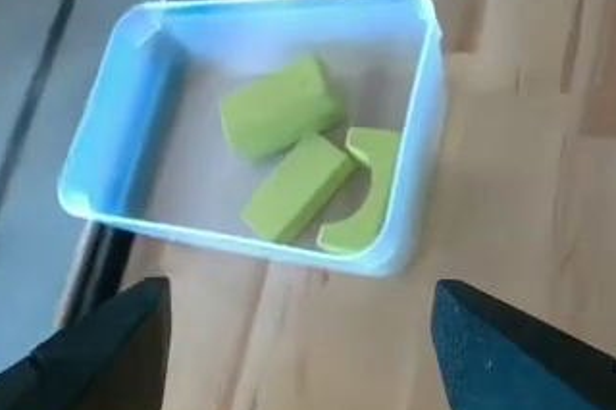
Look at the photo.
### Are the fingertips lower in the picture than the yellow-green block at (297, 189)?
Yes.

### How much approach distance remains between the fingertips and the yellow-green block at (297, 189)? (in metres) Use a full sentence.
To be level with the yellow-green block at (297, 189), the gripper must still advance 0.208 m.

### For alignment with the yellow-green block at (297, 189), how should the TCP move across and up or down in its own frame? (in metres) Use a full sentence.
It's 0.010 m right and 0.048 m down in the gripper's frame.

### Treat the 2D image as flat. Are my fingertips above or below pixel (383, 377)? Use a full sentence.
In the 2D image, the fingertips are above pixel (383, 377).

